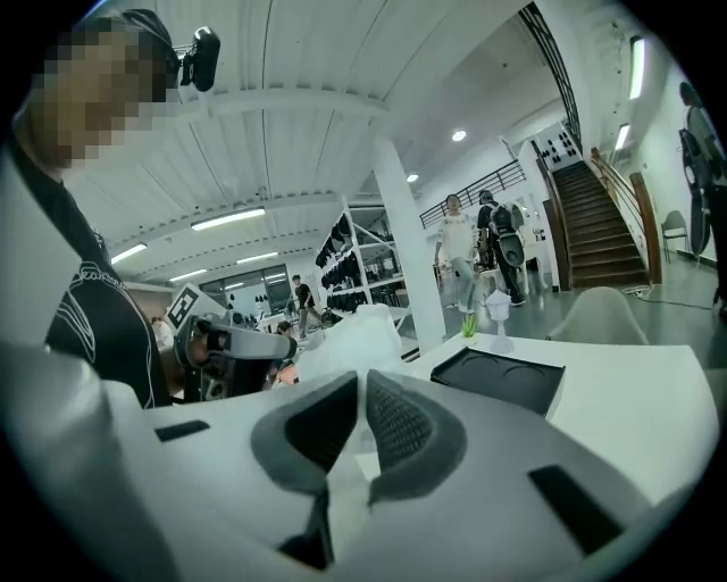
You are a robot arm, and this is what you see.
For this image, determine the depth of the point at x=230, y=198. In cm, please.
210cm

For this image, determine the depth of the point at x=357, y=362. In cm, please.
11cm

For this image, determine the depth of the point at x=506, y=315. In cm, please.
41cm

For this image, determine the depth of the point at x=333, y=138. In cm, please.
168cm

